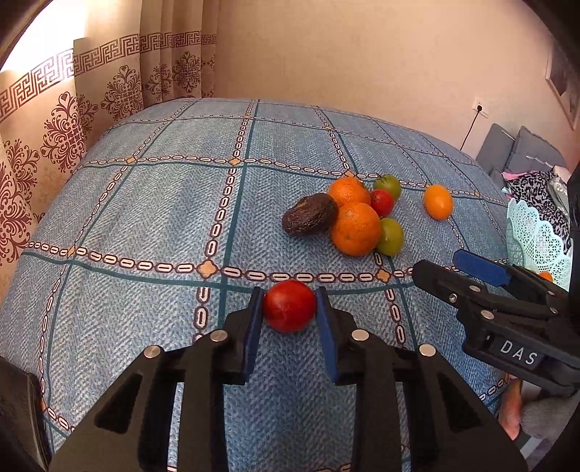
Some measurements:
Question: What is the distance between the camera and the spot at [440, 198], in inches?
Answer: 7.9 in

Question: Give me the range from the camera to the spot at [345, 130]. Measure in inches.
Answer: 13.2 in

Question: How far back from the lens is the spot at [228, 105], in inches?
Answer: 13.6 in

Question: Looking at this photo, what's the depth of the spot at [406, 313], in inches?
Answer: 5.5 in

